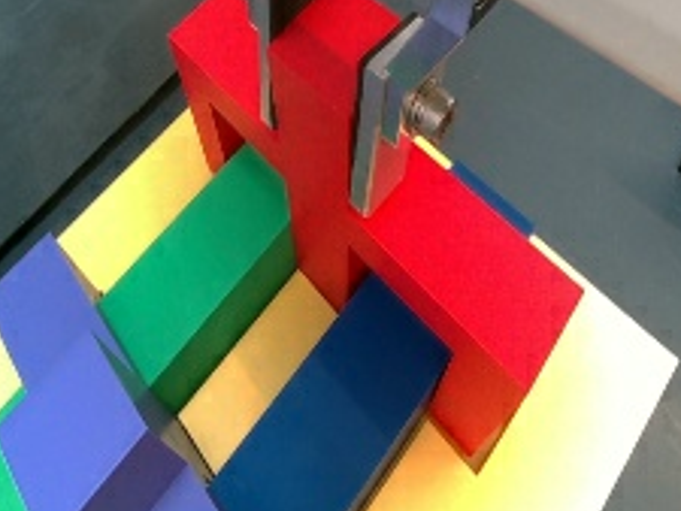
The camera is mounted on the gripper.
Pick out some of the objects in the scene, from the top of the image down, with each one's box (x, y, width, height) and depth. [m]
1. green block: [100, 148, 194, 263]; 0.183 m
2. dark blue block: [451, 163, 85, 73]; 0.188 m

